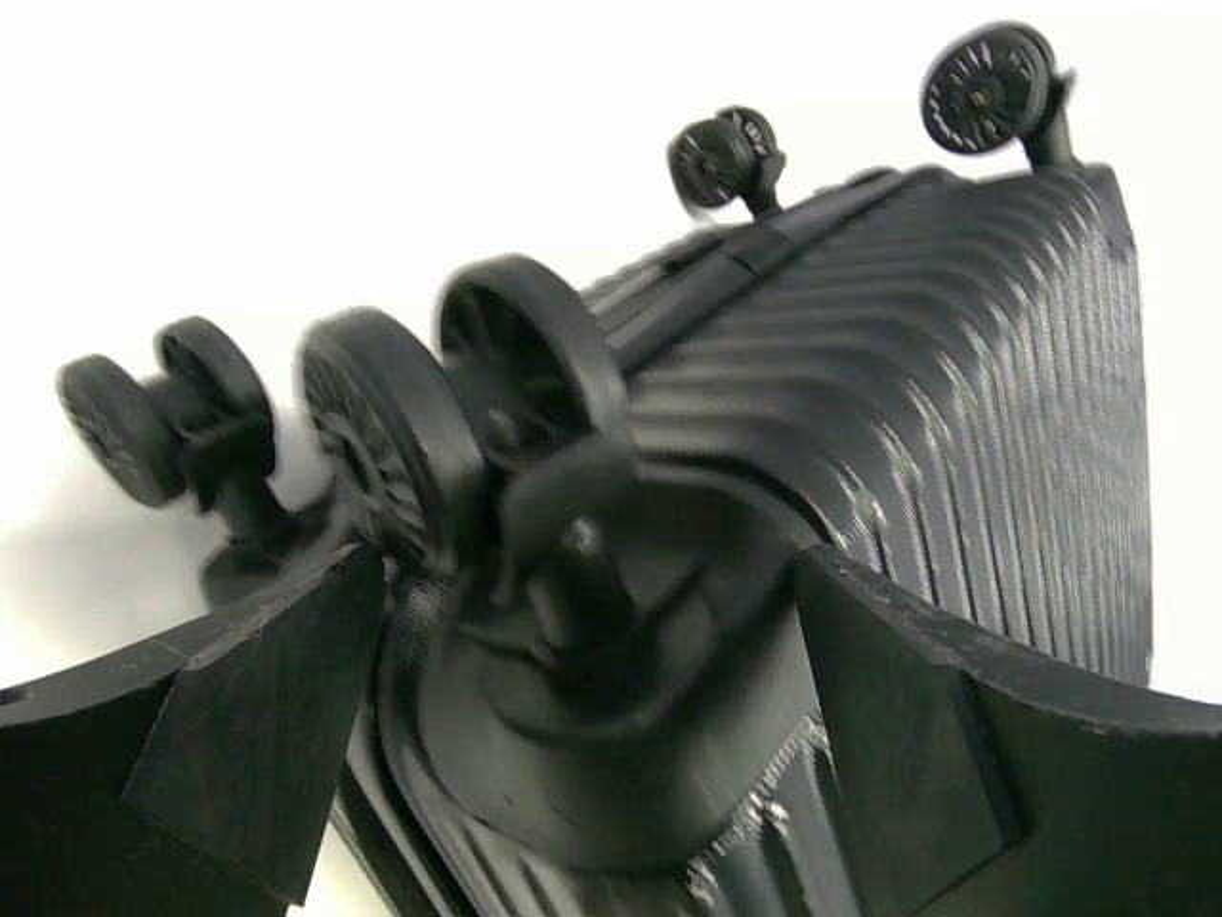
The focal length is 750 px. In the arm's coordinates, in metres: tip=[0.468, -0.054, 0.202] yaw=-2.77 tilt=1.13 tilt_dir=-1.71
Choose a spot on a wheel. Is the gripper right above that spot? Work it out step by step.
Wheel: at (535, 363)
Spot straight below the gripper: (581, 542)
Offset right in the picture ≈ -0.015 m
Offset up in the picture ≈ 0.034 m
Picture right, in the arm's axes = (cos(yaw), sin(yaw)) = (cos(-2.77), sin(-2.77)) = (-0.932, -0.363)
Picture up, in the arm's axes = (-sin(yaw), cos(yaw)) = (0.363, -0.932)
Move = offset right · picture right + offset up · picture up = -0.015 · (-0.932, -0.363) + 0.034 · (0.363, -0.932) = (0.026, -0.026) m
Goal = tip + move = (0.468, -0.054) + (0.026, -0.026) = (0.494, -0.080) m
Length of the move = √(0.026² + (-0.026)²) = 0.037 m
Lined up (within 0.02 m)? 0.037 ≥ 0.02, so no
